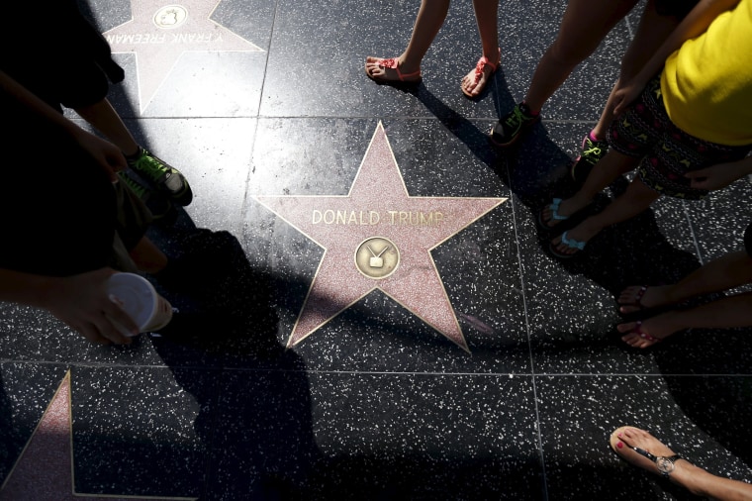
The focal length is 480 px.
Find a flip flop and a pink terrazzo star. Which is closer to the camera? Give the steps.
Flip flop: at (399, 73), depth ≈ 157.2 cm
Pink terrazzo star: at (379, 244), depth ≈ 134.7 cm
Comparison: 134.7 < 157.2
Closer: pink terrazzo star
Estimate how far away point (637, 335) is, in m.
1.194
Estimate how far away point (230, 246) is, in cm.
135.2
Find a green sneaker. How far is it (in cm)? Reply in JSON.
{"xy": [162, 176], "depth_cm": 137.4}
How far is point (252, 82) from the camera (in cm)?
161.3
